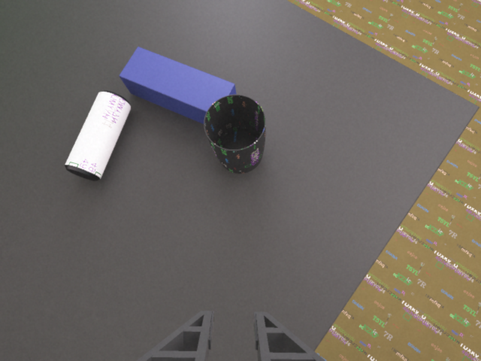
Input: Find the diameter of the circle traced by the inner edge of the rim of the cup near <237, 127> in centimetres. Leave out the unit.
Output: 7.8
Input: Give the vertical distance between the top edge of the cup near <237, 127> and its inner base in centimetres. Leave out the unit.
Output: 10.0
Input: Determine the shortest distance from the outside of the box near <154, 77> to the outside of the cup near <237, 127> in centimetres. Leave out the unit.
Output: 0.9
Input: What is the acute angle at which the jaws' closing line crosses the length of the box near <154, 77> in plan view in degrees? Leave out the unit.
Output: 25
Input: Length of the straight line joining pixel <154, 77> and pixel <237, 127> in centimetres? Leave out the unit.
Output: 14.9
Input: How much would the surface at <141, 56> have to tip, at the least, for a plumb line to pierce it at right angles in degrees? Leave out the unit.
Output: 0
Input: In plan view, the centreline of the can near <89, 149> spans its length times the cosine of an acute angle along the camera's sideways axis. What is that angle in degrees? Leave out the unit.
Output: 73
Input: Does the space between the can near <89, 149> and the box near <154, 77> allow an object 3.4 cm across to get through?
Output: nope
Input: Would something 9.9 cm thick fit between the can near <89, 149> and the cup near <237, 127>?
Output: yep
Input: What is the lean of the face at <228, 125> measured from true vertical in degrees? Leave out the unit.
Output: 4
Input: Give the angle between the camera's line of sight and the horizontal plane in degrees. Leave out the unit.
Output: 72
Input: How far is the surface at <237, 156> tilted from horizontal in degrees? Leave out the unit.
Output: 89
